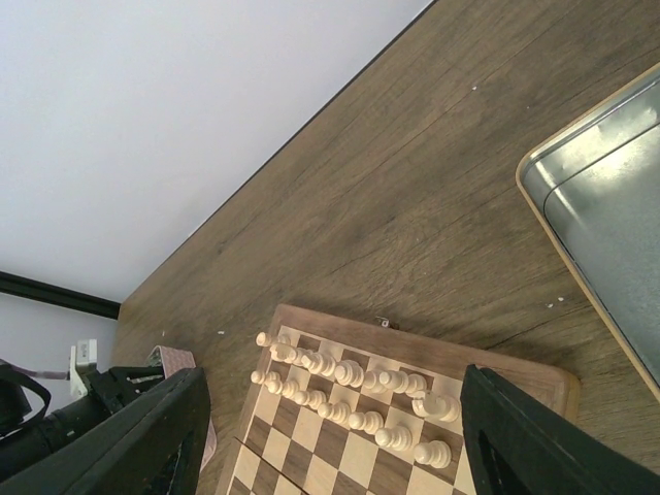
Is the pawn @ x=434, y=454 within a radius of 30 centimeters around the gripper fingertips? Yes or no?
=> Yes.
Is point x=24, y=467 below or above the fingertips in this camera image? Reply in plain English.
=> Point x=24, y=467 appears below the fingertips in the camera image.
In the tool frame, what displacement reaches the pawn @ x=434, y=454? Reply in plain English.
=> In the end effector's own frame, reaching the pawn @ x=434, y=454 takes a move of 0.064 meters to the right, 0.152 meters down and 0.101 meters forward.
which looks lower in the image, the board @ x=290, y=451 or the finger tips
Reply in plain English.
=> The board @ x=290, y=451 is lower in the image.
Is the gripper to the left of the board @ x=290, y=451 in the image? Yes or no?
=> No.
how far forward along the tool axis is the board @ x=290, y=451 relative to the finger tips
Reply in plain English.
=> The forward distance from the fingertips along the approach axis to the board @ x=290, y=451 is 0.170 meters.
